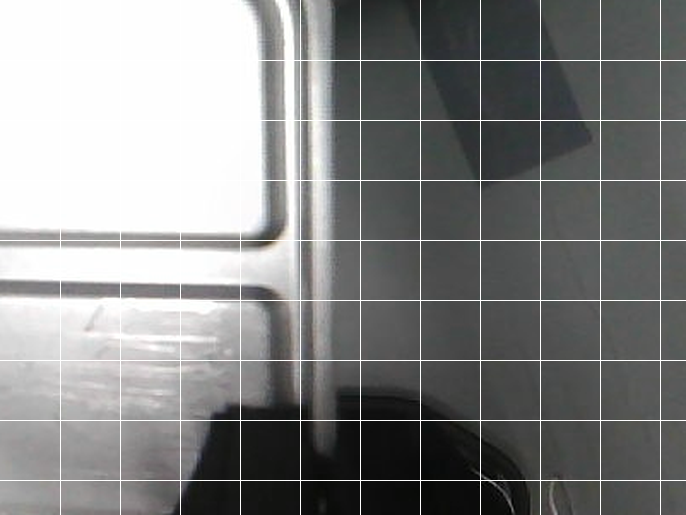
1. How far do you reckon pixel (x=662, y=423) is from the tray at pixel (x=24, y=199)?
roughly 98.7 cm
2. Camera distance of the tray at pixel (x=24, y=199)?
It's roughly 12.8 cm from the lens.
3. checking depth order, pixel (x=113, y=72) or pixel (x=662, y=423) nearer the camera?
That would be pixel (x=113, y=72).
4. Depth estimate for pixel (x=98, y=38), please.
The camera is 12.3 cm from pixel (x=98, y=38).
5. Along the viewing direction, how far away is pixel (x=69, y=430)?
About 13.7 cm.
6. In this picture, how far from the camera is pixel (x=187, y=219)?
The camera is 12.7 cm from pixel (x=187, y=219).
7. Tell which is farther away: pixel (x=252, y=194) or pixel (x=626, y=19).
I think pixel (x=626, y=19).
